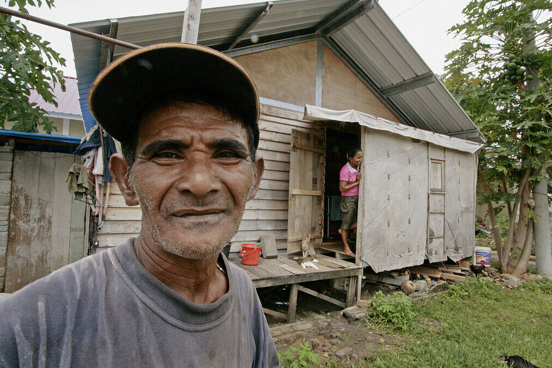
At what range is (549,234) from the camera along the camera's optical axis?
341 inches

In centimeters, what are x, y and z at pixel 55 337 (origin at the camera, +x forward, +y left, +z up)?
(80, 56, -39)

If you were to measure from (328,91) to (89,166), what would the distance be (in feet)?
16.5

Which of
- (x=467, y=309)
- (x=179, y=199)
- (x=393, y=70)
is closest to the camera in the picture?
(x=179, y=199)

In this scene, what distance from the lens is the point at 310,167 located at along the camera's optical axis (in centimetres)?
638

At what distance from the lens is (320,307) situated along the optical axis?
622 cm

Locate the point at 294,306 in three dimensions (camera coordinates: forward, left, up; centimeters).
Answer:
(525, -32, -209)

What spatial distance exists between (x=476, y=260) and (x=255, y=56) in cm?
842

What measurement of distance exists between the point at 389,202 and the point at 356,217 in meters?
0.77

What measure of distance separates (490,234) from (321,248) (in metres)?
15.0

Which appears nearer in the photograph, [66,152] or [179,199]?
[179,199]

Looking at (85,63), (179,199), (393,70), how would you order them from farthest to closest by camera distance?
(393,70) > (85,63) > (179,199)

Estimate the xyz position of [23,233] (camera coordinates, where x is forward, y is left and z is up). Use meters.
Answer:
(6.30, 5.10, -1.00)

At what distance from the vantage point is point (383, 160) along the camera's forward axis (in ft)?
20.7

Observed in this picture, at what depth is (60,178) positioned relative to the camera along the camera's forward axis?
6.59 meters

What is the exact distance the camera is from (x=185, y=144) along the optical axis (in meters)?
1.05

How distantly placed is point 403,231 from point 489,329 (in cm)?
234

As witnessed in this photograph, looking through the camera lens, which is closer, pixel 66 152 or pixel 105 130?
pixel 105 130

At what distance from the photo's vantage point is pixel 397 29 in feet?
19.6

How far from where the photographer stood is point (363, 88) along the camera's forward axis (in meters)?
7.70

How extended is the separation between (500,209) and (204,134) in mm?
10688

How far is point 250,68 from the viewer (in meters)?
5.76

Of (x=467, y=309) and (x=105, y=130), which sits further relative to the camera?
(x=467, y=309)
